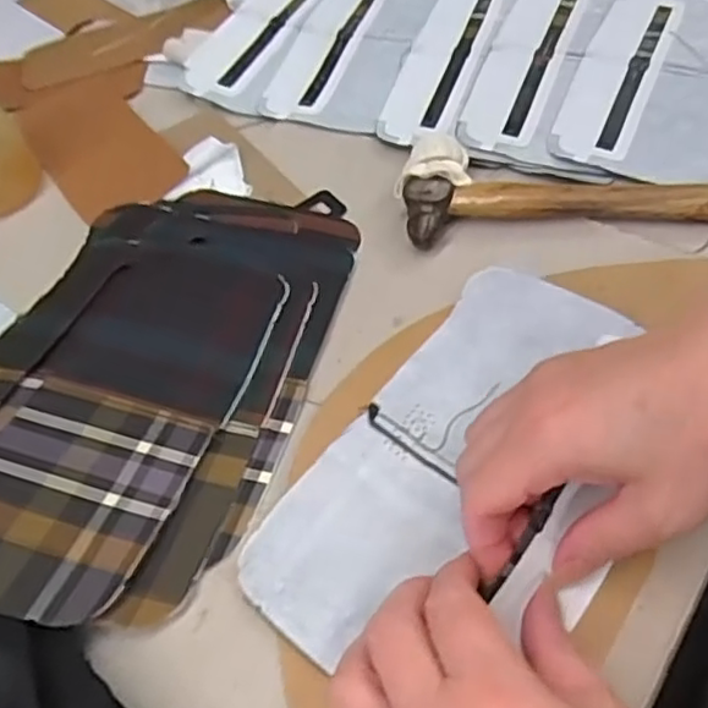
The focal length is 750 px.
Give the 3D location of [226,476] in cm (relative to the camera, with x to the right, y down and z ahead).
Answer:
(-5.5, 5.3, 36.0)

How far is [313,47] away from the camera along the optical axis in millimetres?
553

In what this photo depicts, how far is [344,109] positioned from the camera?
1.662ft

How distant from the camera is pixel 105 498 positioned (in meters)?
0.351

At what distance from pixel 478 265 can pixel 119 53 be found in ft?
1.183

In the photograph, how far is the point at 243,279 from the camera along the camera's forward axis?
42.3cm

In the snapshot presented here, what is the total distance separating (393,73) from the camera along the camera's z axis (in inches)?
20.46

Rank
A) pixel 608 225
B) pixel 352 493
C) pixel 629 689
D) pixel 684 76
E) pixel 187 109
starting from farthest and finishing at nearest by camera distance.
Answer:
1. pixel 187 109
2. pixel 684 76
3. pixel 608 225
4. pixel 352 493
5. pixel 629 689

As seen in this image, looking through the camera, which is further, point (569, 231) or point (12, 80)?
point (12, 80)

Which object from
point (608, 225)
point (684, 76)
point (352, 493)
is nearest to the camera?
point (352, 493)

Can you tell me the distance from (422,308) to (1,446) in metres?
0.204

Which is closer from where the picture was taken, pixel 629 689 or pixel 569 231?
pixel 629 689

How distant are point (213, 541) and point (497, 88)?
332mm

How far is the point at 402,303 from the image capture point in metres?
0.409

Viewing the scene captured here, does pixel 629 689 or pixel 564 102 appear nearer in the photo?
pixel 629 689

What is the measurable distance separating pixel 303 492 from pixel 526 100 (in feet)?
0.973

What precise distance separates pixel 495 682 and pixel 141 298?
0.271m

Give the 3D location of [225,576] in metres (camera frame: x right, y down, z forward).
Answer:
(-0.050, 0.091, 0.336)

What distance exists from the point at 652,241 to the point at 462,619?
0.796 ft

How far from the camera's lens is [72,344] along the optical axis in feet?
1.317

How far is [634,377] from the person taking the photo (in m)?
0.254

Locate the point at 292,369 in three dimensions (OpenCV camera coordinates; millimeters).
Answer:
(-28, 6, 386)

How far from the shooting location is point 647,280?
36.6cm
